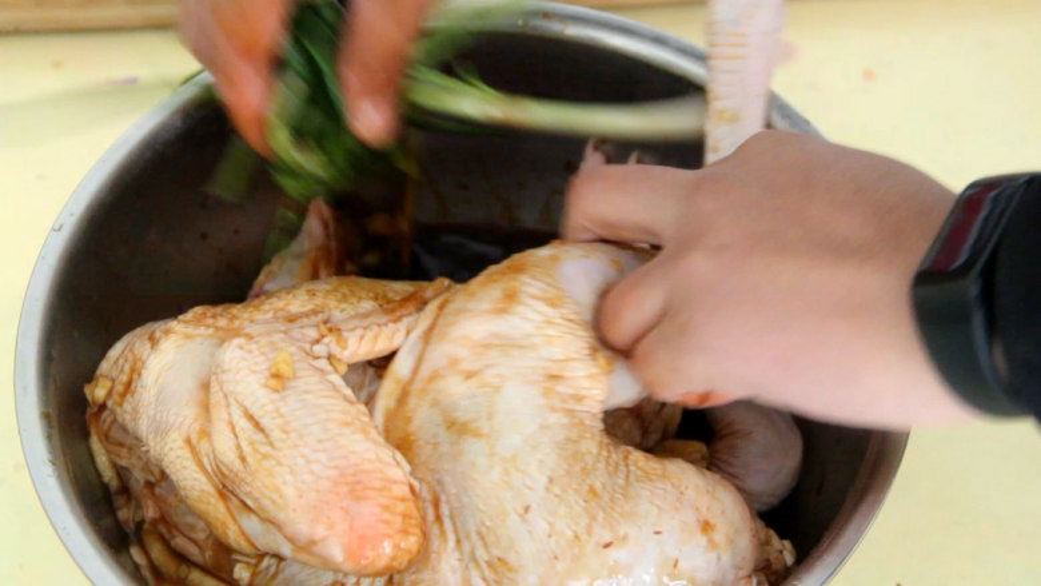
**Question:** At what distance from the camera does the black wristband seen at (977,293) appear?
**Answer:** 293 mm

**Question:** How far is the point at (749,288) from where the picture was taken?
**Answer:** 339 mm

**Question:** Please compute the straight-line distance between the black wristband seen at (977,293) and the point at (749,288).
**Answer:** 68 mm

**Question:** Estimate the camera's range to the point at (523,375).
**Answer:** 376 mm

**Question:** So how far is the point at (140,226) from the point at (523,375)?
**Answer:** 167 mm

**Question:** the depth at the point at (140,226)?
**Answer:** 432 mm

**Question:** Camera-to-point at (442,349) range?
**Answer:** 381 mm

